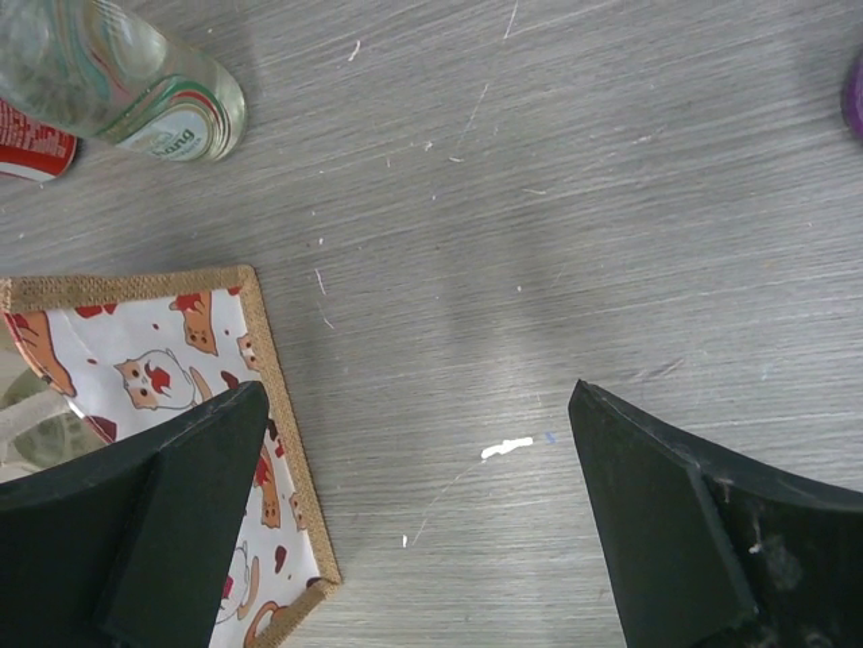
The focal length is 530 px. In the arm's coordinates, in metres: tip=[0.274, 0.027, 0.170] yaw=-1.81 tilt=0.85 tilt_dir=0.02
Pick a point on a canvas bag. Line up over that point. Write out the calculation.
Canvas bag: pixel (136, 350)
Going straight down, the gripper lands at: (500, 344)
Gap right in the picture ≈ -0.152 m
Gap up in the picture ≈ 0.002 m
Picture right, in the arm's axes = (cos(yaw), sin(yaw)) = (cos(-1.81), sin(-1.81)) = (-0.237, -0.972)
Picture up, in the arm's axes = (-sin(yaw), cos(yaw)) = (0.972, -0.237)
Move = gap right * picture right + gap up * picture up = -0.152 * (-0.237, -0.972) + 0.002 * (0.972, -0.237) = (0.038, 0.147) m
New position = tip + move = (0.274, 0.027) + (0.038, 0.147) = (0.312, 0.174) m
Distance to move = sqrt(0.038^2 + 0.147^2) = 0.152 m
Already lined up (within 0.02 m)? 0.152 >= 0.02, so no
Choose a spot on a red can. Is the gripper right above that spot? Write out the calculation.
Red can: pixel (37, 151)
Going straight down, the gripper lands at: (500, 344)
Gap right in the picture ≈ -0.295 m
Gap up in the picture ≈ 0.122 m
Picture right, in the arm's axes = (cos(yaw), sin(yaw)) = (cos(-1.81), sin(-1.81)) = (-0.237, -0.972)
Picture up, in the arm's axes = (-sin(yaw), cos(yaw)) = (0.972, -0.237)
Move = gap right * picture right + gap up * picture up = -0.295 * (-0.237, -0.972) + 0.122 * (0.972, -0.237) = (0.188, 0.258) m
New position = tip + move = (0.274, 0.027) + (0.188, 0.258) = (0.462, 0.285) m
Distance to move = sqrt(0.188^2 + 0.258^2) = 0.319 m
Lined up (within 0.02 m)? 0.319 >= 0.02, so no
